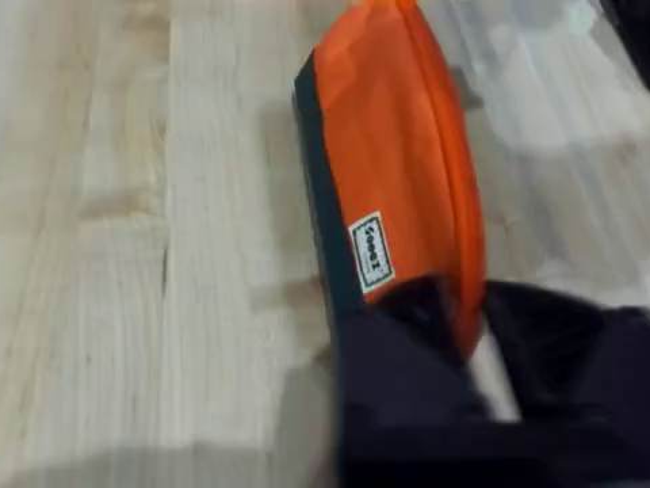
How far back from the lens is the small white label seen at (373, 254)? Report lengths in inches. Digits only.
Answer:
9.1
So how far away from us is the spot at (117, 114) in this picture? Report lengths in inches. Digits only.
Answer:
12.4
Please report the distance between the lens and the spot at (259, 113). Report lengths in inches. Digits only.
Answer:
13.0
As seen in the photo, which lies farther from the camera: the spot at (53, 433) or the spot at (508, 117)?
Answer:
spot at (508, 117)
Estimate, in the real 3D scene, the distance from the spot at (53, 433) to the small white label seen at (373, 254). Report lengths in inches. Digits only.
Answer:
6.6
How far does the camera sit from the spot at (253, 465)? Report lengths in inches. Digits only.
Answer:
9.3
